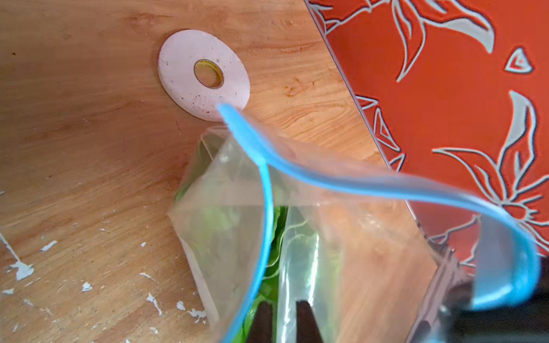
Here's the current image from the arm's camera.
The distance from the camera to the spot at (449, 97) is 51.0 cm.
The distance from the camera to the spot at (145, 279) is 25.6 cm.
The spot at (141, 250) has a depth from the camera of 26.1 cm.
Looking through the camera, the spot at (13, 208) is about 22.1 cm away.
Comparing how far the spot at (188, 155) and the spot at (361, 5) are from the camera, the farther is the spot at (361, 5).
distance from the spot at (141, 250) to the spot at (361, 5) is roughly 61.1 cm
The depth at the spot at (28, 56) is 25.5 cm.
